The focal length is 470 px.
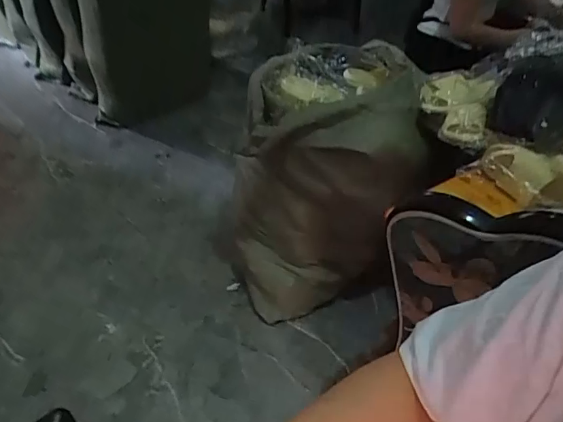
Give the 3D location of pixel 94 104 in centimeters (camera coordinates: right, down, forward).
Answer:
(-98.1, -55.9, 248.3)

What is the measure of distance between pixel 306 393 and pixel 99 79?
177.2 centimetres

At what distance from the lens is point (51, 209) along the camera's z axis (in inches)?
75.61

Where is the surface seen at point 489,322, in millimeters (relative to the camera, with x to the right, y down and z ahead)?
(143, 77, 326)

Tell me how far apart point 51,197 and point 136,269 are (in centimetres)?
54.4

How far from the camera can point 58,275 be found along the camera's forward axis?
1.684m

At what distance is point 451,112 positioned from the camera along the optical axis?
1138 millimetres

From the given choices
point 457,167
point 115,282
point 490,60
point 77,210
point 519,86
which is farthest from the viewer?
point 77,210

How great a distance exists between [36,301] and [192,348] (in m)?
0.587

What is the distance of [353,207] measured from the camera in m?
1.314

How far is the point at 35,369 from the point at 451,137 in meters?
1.318

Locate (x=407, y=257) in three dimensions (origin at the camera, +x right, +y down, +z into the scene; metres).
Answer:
(0.184, 0.068, 0.688)

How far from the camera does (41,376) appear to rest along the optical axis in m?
1.375

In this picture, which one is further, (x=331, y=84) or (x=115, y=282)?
(x=115, y=282)

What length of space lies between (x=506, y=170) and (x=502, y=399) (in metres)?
0.811

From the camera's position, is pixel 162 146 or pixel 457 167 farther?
pixel 162 146

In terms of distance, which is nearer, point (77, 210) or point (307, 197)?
point (307, 197)

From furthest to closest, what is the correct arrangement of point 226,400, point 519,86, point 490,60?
point 226,400 → point 490,60 → point 519,86

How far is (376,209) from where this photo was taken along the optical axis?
4.252 ft

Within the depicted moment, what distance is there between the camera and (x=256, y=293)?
60.25 inches

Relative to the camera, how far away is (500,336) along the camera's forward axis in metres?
0.304

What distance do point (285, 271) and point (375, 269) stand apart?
0.281 metres

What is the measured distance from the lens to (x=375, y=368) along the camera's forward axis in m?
0.390
